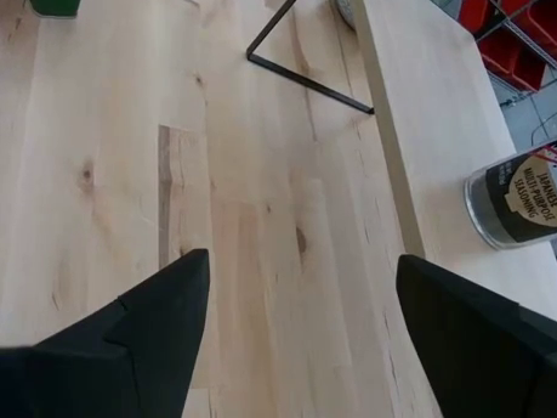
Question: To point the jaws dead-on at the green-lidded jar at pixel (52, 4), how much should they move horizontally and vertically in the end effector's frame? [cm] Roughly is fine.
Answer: 17 cm left and 9 cm up.

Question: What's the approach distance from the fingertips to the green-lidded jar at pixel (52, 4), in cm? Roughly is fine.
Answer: 22 cm.

